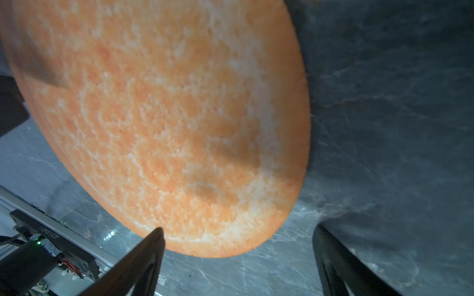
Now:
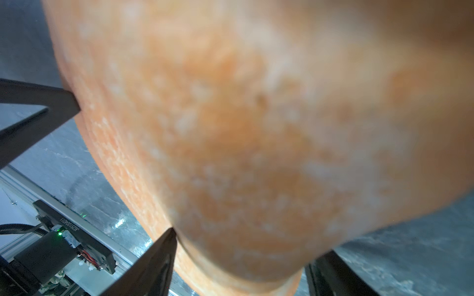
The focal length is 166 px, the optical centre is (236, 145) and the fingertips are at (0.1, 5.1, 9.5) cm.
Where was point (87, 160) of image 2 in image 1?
[61, 162]
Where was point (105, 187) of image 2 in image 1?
[80, 188]
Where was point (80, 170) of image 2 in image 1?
[55, 173]
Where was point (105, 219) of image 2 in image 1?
[84, 222]
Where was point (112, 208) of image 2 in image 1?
[89, 210]
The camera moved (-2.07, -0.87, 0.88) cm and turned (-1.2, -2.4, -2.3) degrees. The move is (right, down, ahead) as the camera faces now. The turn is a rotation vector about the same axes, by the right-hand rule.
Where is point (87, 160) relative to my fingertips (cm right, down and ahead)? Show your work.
Same point in image 1: (61, 162)
Lens distortion: small
Corrected for the turn = (61, 162) rotated by (1.2, 2.4, 2.3) degrees = (75, 151)
Parallax in x = 75 - 87 = -12 px
Pixels from centre = 75 - 236 = -161 px
Depth = (focal length * move right - pixels from centre * move ahead) / parallax = (166 * (-2.07) - (-161) * 0.88) / (-12) = (-343.62 - (-141.68)) / (-12) = -201.94 / (-12) = 16.8 cm
Right of the camera = (x - centre x) * depth / focal length = (87 - 236) * 16.8 / 166 = -15.1 cm
Down from the camera = (y - centre y) * depth / focal length = (160 - 145) * 16.8 / 166 = 1.5 cm
From the fingertips = (right, down, depth) - fingertips = (-15.1, 1.5, 16.8) - (0.1, 5.1, 9.5) = (-15.2, -3.6, 7.3) cm
Would the fingertips close on that exact spot? no
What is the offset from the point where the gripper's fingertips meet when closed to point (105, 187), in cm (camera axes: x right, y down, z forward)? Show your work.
Same point in image 1: (80, 188)
Lens distortion: small
Corrected for the turn = (80, 188) rotated by (1.2, 2.4, 2.3) degrees = (92, 177)
Parallax in x = 92 - 105 = -13 px
Pixels from centre = 92 - 236 = -144 px
Depth = (focal length * move right - pixels from centre * move ahead) / parallax = (166 * (-2.07) - (-144) * 0.88) / (-13) = (-343.62 - (-126.72)) / (-13) = -216.9 / (-13) = 16.7 cm
Right of the camera ≈ -13.2 cm
Down from the camera ≈ 4.0 cm
From the fingertips = (right, down, depth) - fingertips = (-13.2, 4.0, 16.7) - (0.1, 5.1, 9.5) = (-13.3, -1.1, 7.2) cm
Would the fingertips close on that exact spot? no
